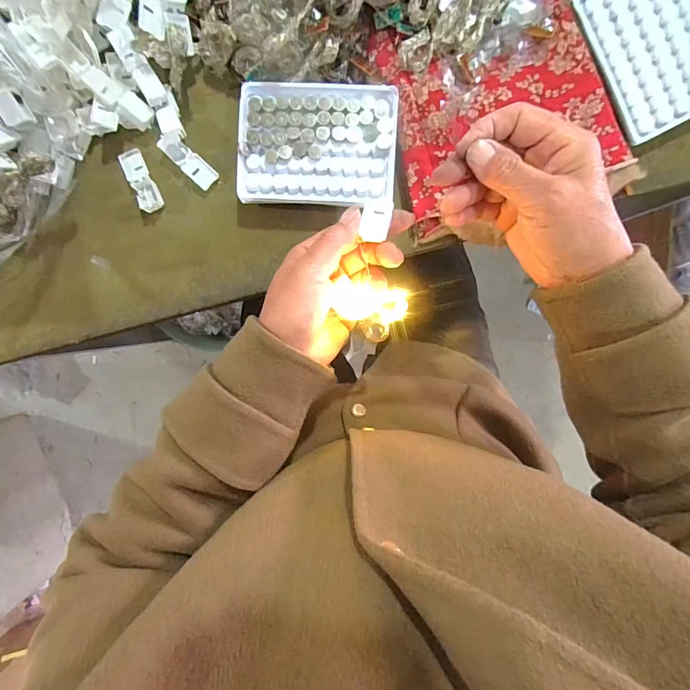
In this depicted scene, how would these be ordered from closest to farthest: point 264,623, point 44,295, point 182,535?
point 264,623 → point 182,535 → point 44,295

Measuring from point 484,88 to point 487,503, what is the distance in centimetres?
31.7

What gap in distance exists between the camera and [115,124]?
314mm

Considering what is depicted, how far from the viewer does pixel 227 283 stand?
34.0 cm

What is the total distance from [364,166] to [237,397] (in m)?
0.215

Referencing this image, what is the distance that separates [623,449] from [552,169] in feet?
0.643

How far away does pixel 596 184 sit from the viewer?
0.730ft

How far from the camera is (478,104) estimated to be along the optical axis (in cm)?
31.1

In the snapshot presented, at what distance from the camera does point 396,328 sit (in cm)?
49.8

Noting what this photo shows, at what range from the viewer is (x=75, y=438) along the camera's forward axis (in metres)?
1.059

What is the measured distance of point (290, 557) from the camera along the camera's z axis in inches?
8.45

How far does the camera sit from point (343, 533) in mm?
220

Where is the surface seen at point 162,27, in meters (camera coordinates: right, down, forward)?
(-0.143, -0.249, 0.294)

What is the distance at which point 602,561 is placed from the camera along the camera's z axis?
0.586 feet

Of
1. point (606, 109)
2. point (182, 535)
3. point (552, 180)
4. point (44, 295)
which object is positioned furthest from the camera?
point (44, 295)

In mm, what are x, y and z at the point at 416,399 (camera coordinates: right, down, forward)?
(74, 57, 389)

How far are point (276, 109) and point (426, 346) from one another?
0.311 m

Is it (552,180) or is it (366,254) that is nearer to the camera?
(552,180)

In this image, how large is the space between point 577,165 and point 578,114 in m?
0.125

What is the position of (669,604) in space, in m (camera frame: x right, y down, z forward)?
(0.137, 0.109, 0.160)

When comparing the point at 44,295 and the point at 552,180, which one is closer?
the point at 552,180

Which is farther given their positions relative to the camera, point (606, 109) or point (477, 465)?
point (606, 109)

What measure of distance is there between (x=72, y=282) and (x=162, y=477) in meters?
0.213
